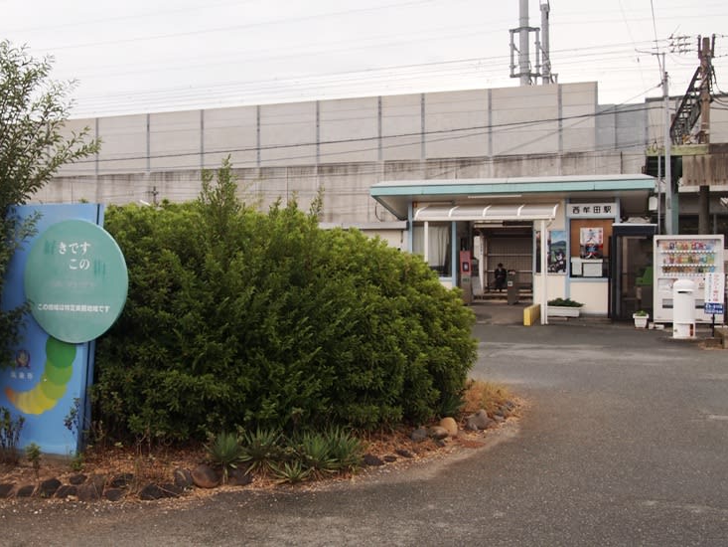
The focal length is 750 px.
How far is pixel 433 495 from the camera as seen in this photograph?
5164mm

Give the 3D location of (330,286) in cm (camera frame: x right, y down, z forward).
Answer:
(-27, 11, 597)

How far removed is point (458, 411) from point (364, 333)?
61.9 inches

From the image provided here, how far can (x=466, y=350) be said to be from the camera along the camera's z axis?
7.32 metres

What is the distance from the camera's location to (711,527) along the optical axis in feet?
14.9

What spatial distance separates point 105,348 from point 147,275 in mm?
640

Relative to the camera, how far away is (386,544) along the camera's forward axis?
4295 mm

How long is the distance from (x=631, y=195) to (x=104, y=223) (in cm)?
1690

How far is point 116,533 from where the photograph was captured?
4.49m

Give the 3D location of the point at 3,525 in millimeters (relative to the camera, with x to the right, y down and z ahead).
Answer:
(-2246, 1569, 4630)

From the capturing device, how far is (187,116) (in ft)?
153

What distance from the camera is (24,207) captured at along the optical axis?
577cm

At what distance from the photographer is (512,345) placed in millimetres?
14444

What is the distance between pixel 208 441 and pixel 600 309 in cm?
1582

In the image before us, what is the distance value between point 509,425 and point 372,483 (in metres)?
2.27

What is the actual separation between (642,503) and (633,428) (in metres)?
2.28

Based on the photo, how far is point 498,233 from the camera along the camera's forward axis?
107 ft

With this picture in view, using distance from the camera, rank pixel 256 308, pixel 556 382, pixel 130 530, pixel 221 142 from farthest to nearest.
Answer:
pixel 221 142
pixel 556 382
pixel 256 308
pixel 130 530

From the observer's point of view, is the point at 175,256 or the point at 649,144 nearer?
the point at 175,256

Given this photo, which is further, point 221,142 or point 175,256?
point 221,142

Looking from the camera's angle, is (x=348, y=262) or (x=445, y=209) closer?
(x=348, y=262)

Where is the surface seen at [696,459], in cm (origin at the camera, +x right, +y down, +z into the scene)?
(267, 149, 605)

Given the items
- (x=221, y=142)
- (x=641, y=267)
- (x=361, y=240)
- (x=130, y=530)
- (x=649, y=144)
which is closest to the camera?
(x=130, y=530)
